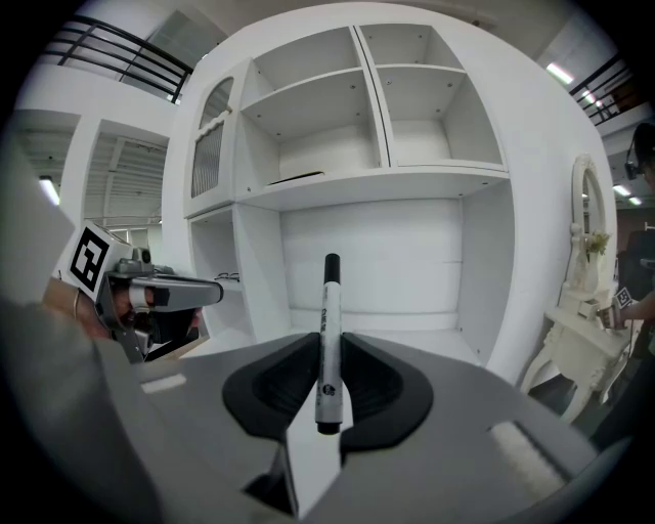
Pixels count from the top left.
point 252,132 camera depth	40.8 cm
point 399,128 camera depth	44.1 cm
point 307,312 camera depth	63.4 cm
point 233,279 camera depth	49.6 cm
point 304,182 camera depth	32.3 cm
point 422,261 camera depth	50.6 cm
